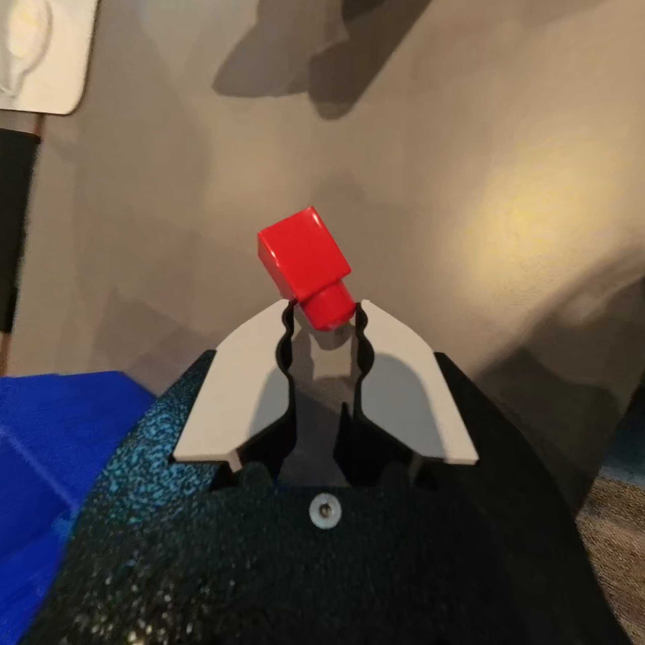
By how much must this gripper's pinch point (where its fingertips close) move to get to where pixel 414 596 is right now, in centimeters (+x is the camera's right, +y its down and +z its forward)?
(1.3, 5.0, -10.4)

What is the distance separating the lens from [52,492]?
0.885 feet

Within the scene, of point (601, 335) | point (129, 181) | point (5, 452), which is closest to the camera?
point (601, 335)

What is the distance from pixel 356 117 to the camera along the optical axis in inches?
7.56

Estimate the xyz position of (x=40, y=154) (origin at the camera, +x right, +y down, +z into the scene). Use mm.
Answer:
(-338, -202, 324)

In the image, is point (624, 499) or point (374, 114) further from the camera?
point (624, 499)

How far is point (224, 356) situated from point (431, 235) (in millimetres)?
151

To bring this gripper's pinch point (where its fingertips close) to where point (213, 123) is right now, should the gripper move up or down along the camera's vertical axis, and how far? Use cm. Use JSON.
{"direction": "up", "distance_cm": 16.4}

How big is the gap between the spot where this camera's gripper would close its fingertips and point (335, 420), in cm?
10.0

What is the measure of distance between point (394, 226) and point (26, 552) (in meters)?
0.450

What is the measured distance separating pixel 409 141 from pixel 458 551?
0.211m

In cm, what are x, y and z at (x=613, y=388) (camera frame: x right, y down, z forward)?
(15.6, 3.5, 14.5)

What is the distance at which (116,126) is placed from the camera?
27.8 centimetres

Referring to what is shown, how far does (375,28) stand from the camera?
18.6cm

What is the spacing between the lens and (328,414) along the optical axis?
0.203 meters

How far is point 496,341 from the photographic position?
0.538 feet

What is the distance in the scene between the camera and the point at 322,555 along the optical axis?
0.145ft

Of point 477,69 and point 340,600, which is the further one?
point 477,69

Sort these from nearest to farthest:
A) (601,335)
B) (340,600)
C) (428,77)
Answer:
(340,600) → (601,335) → (428,77)

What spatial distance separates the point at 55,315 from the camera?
31.9 cm

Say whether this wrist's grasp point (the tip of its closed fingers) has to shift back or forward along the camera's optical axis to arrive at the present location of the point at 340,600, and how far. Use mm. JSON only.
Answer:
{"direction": "back", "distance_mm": 104}

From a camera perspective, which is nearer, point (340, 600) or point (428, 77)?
point (340, 600)

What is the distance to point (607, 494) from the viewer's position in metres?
0.735

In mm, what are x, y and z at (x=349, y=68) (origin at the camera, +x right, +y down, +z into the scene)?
(19, -181, 193)

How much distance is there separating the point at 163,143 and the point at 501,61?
0.274 metres

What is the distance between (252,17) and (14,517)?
484 mm

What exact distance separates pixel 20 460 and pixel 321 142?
0.365 meters
